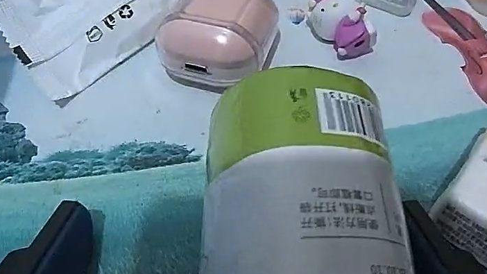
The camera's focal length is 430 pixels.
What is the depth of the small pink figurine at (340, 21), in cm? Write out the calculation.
Physical size: about 2.4 cm
Edges: (314, 33), (366, 10)
Size in the image = sqrt((366 - 314)^2 + (33 - 10)^2) = 57 px
Depth = focal length * physical size / size in the image = 430 * 2.4 / 57 = 18.1 cm
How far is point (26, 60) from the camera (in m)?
0.152
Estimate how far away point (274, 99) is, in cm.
9.4
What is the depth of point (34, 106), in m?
0.157
